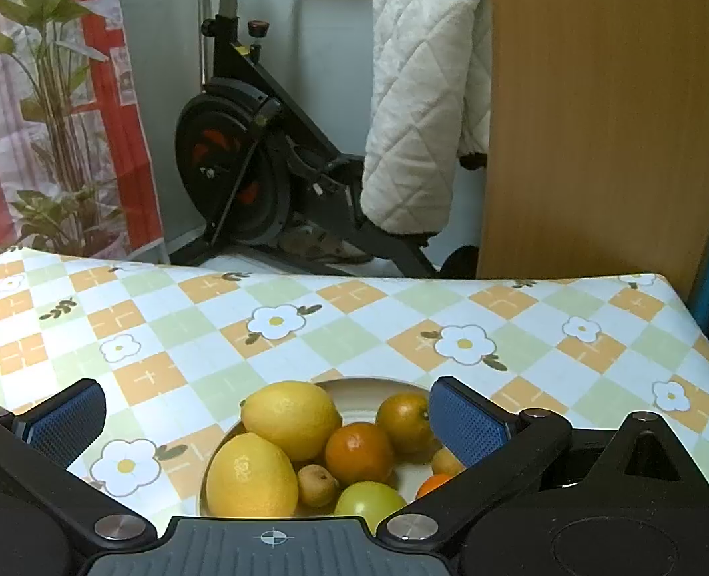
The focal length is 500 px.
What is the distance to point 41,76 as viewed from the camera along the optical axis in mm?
820

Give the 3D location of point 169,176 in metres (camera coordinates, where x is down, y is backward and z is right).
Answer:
(-0.365, -1.509, -0.596)

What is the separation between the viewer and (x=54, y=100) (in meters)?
0.87

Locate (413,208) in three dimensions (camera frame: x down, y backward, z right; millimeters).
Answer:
(-133, -830, 101)

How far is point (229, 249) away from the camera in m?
1.52

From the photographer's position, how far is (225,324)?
0.47 metres

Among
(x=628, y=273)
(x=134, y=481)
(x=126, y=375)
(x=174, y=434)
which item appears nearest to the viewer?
(x=134, y=481)

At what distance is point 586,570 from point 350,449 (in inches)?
10.13

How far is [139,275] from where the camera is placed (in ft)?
1.80

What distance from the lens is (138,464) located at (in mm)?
325

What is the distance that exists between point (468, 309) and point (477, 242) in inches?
35.52

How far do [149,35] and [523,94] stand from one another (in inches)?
49.46

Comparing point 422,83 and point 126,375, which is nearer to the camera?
point 126,375

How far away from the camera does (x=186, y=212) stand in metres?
1.57

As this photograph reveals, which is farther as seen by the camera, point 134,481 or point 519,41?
point 519,41

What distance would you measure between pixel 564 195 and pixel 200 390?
1.531 ft

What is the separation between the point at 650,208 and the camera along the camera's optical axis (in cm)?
50.5

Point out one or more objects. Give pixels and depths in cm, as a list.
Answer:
- fruit bowl (361, 389): 36.5 cm
